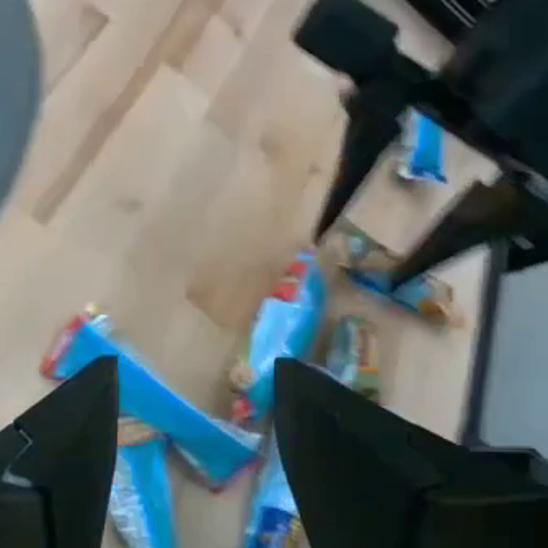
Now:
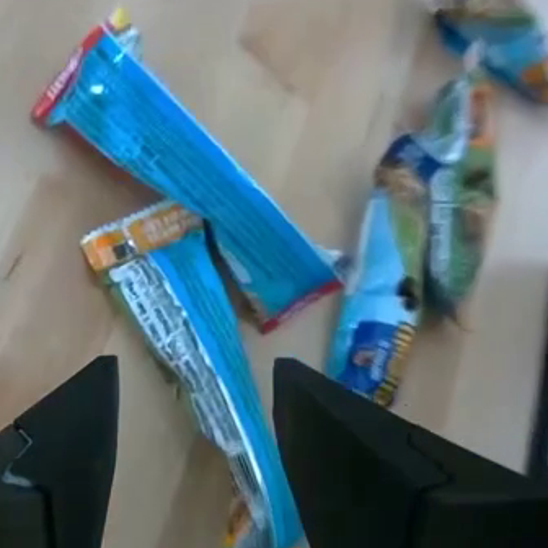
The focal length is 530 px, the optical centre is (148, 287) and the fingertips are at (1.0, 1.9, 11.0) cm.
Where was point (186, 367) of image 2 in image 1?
[130, 535]
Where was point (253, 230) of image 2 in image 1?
[195, 435]
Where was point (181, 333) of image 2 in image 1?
[131, 509]
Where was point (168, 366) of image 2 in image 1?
[120, 531]
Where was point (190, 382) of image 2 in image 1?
[131, 547]
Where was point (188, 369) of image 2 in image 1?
[131, 537]
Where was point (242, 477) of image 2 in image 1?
out of view
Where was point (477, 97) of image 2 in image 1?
[362, 332]
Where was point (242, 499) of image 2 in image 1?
out of view
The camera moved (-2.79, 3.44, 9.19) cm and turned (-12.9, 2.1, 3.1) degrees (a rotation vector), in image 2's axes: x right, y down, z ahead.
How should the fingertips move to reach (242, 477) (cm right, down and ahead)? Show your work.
In image 1: out of view, so can't triangulate
Estimated depth ~ 16.2 cm
Right of the camera = (x - centre x) * depth / focal length = (242 - 148) * 16.2 / 530 = 2.9 cm
Down from the camera = (y - centre y) * depth / focal length = (477 - 287) * 16.2 / 530 = 5.8 cm
From the fingertips = (right, down, depth) - fingertips = (2.9, 5.8, 16.2) - (1.0, 1.9, 11.0) = (1.9, 3.9, 5.2) cm
Between the fingers? no
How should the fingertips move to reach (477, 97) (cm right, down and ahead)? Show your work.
In image 1: (362, 332)
Lens distortion: small
Corrected for the turn = (362, 332) rotated by (12.9, -2.1, -3.1) degrees = (340, 201)
Shift in x = 340 - 477 = -137 px
Pixels from centre = 340 - 148 = 192 px
Depth = (focal length * move right - pixels from centre * move ahead) / shift = (530 * (-2.79) - 192 * 9.19) / (-137) = (-1478.7 - 1764.48) / (-137) = -3243.18 / (-137) = 23.7 cm
Right of the camera ~ 15.0 cm
Down from the camera ~ -8.6 cm
From the fingertips = (right, down, depth) - fingertips = (15.0, -8.6, 23.7) - (1.0, 1.9, 11.0) = (14.0, -10.5, 12.7) cm
Between the fingers? no
